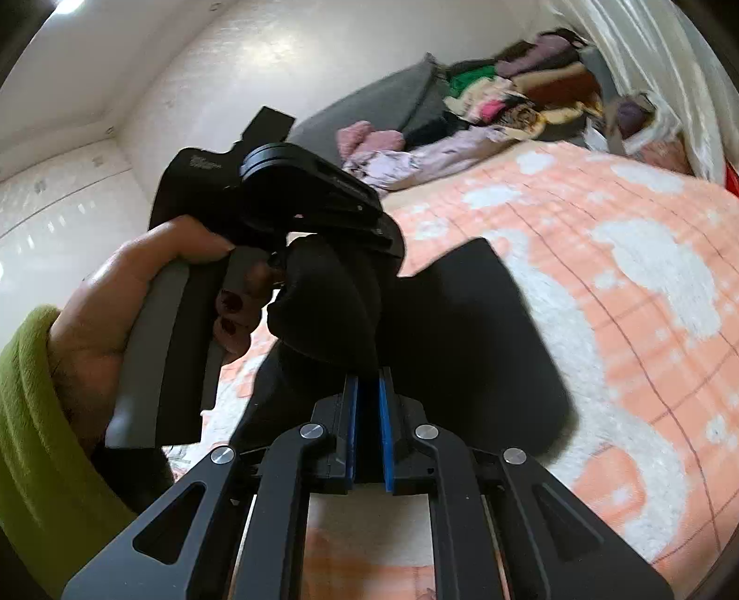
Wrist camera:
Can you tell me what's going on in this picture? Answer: A hand in a green sleeve holds a dark handheld device over a piece of black fabric on a patterned blanket, with a heap of clothes and fabrics in the background.
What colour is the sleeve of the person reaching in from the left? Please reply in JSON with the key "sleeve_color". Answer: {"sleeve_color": "green"}
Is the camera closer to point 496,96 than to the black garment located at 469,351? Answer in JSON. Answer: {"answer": false}
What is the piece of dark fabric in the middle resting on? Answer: It is resting on a patterned blanket.
